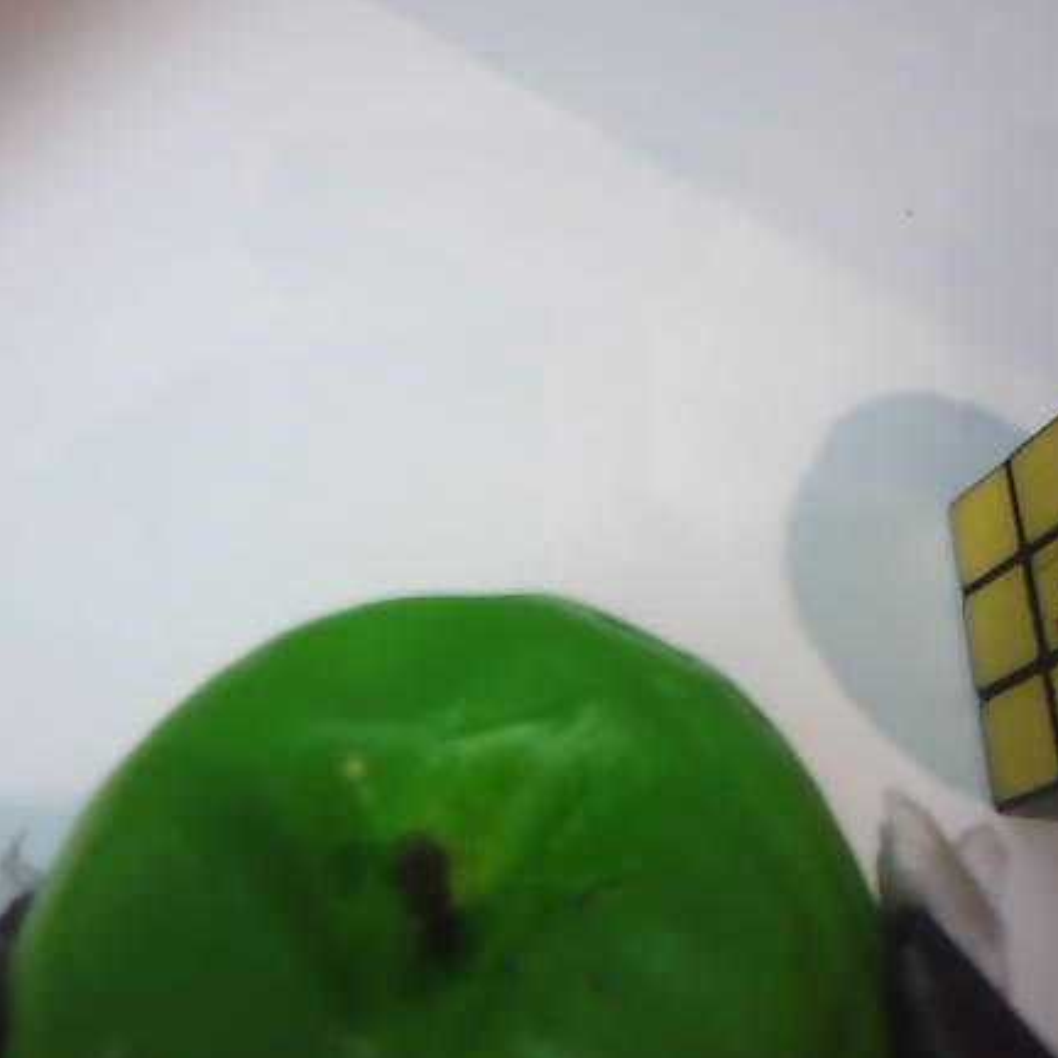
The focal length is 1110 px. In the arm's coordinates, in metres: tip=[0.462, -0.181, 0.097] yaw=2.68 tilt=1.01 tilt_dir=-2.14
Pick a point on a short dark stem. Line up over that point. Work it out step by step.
Short dark stem: pixel (422, 870)
Spot straight below the gripper: (456, 950)
Offset right in the image ≈ -0.004 m
Offset up in the image ≈ 0.004 m
Image right, in the arm's axes = (cos(yaw), sin(yaw)) = (cos(2.68), sin(2.68)) = (-0.895, 0.445)
Image up, in the arm's axes = (-sin(yaw), cos(yaw)) = (-0.445, -0.895)
Move = offset right × image right + offset up × image up = -0.004 × (-0.895, 0.445) + 0.004 × (-0.445, -0.895) = (0.002, -0.005) m
Goal = tip + move = (0.462, -0.181) + (0.002, -0.005) = (0.464, -0.186) m
Length of the move = √(0.002² + (-0.005)²) = 0.005 m
Lined up before moving (within 0.02 m)? 0.005 < 0.02, so yes
